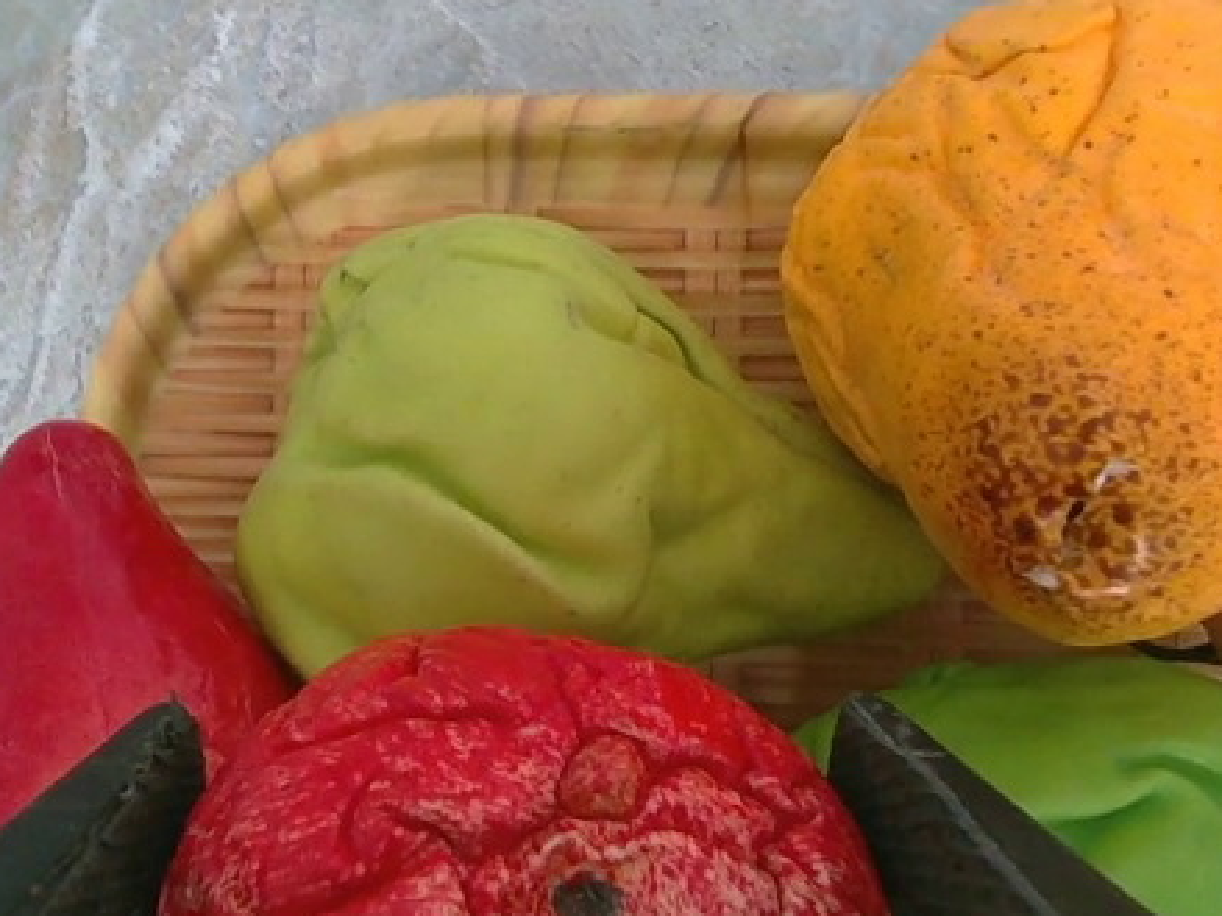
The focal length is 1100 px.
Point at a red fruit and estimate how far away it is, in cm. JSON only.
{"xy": [494, 836], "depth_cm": 7.4}
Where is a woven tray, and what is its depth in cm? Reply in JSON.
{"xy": [686, 182], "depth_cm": 16.4}
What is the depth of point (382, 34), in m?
0.197
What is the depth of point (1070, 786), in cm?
10.2
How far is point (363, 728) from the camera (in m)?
0.080
